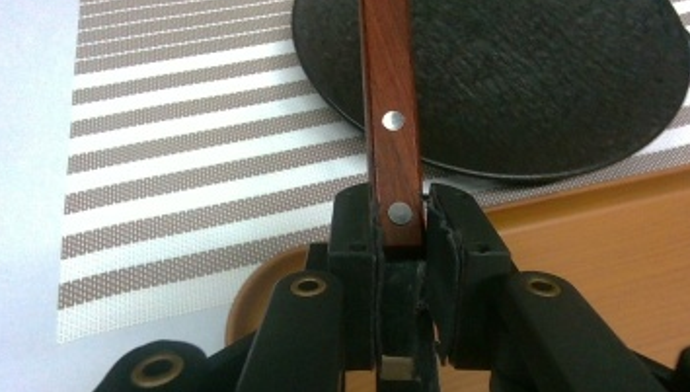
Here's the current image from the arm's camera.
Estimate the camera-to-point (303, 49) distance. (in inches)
8.6
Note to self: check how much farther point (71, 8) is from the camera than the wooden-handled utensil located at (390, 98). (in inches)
6.8
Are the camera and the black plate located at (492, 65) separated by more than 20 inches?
no
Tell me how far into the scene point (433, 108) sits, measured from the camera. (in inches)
8.3
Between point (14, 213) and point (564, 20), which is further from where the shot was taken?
point (564, 20)
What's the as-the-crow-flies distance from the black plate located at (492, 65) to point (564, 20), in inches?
2.3
